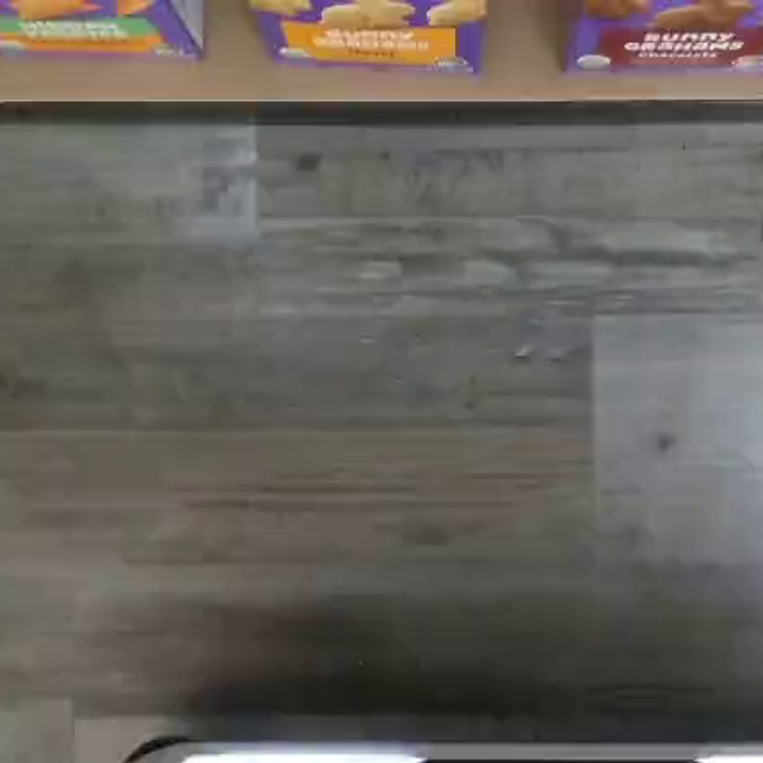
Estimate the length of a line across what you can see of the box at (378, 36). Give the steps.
True span ≈ 13.6 cm
Edges: (264, 36), (482, 36)
Span in pixels = 482 − 264 = 218 px
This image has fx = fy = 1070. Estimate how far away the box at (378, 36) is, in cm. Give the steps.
Distance from the camera = focal length × true span / span in pixels = 1070 × 13.6 / 218 = 66.8 cm
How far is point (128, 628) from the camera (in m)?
0.80
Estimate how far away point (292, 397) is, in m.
0.80
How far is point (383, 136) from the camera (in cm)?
79.6
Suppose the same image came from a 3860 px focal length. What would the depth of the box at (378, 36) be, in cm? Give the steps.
Distance from the camera = focal length × true span / span in pixels = 3860 × 13.6 / 218 = 240.8 cm
